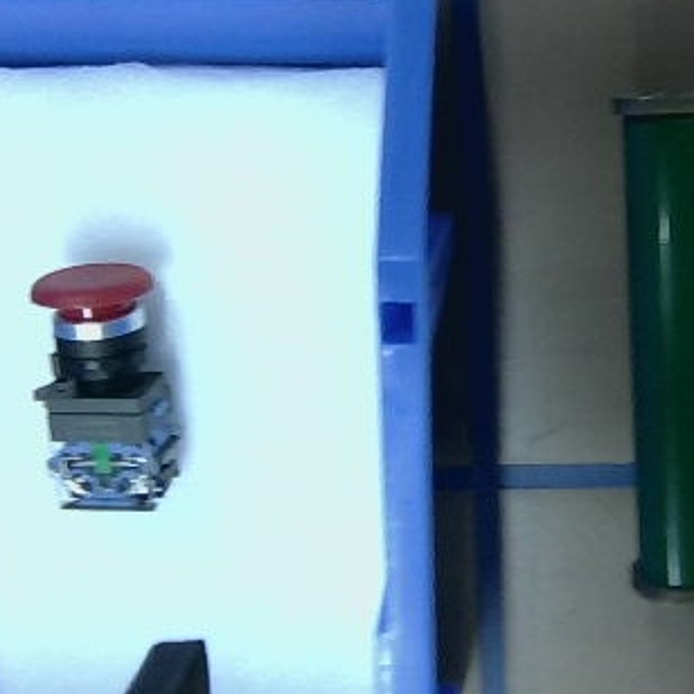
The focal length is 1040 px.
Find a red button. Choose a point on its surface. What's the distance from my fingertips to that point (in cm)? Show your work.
Where the fingertips would meet: pixel (537, 660), depth ≈ 16.0 cm
Red button: pixel (93, 291), depth ≈ 32.6 cm
Ahead = object depth − fingertip depth = 32.6 − 16.0 = 16.6 cm
Right of the fingertips ≈ -12.6 cm
Down from the fingertips ≈ -5.6 cm
Straight-line distance = √(ahead² + right² + down²) = √(16.6² + (-12.6)² + (-5.6)²) = 21.6 cm
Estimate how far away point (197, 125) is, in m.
0.346
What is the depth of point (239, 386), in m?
0.364
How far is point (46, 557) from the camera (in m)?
0.382
